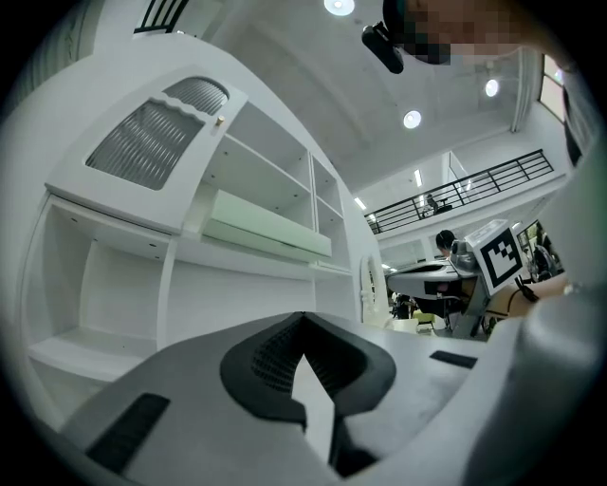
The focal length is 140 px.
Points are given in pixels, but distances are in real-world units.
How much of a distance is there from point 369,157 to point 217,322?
6.076 m

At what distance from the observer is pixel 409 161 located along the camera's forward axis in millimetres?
4484

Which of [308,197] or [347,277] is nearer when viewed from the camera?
[308,197]

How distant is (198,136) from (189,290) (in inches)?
16.93

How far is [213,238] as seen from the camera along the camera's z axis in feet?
0.840

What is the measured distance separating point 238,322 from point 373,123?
5.513 metres

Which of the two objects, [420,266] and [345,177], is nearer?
[420,266]

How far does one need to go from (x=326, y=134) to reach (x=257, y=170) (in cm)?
479.0

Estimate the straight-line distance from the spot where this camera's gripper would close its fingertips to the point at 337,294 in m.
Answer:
0.665

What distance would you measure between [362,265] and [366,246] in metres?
0.473

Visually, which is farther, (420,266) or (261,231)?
(261,231)

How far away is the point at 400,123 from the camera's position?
3.246 meters

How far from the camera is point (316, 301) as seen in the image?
0.786m

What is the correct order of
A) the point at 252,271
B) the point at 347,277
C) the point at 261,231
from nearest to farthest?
the point at 261,231, the point at 252,271, the point at 347,277

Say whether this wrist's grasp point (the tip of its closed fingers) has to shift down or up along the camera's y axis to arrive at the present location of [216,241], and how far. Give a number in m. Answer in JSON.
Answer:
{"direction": "up", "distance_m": 0.055}

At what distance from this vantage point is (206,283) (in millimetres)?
406

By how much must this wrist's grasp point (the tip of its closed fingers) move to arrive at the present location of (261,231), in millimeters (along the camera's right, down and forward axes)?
(-87, -74, 145)

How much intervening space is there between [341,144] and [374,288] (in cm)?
470.9

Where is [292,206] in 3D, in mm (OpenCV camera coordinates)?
(-53, -166, 646)

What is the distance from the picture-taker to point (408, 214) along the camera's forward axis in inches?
177.41

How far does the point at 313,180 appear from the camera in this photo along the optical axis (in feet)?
2.078

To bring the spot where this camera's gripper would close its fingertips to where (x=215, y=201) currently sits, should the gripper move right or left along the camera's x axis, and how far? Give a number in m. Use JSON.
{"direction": "left", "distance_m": 0.147}

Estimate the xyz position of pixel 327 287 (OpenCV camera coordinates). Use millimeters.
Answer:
(129, 246, 764)

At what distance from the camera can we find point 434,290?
0.127 meters

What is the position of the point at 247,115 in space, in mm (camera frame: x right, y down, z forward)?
(-254, -566, 487)

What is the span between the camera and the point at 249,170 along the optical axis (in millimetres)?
451

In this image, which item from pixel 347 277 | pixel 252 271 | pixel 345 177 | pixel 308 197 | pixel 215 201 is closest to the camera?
pixel 215 201
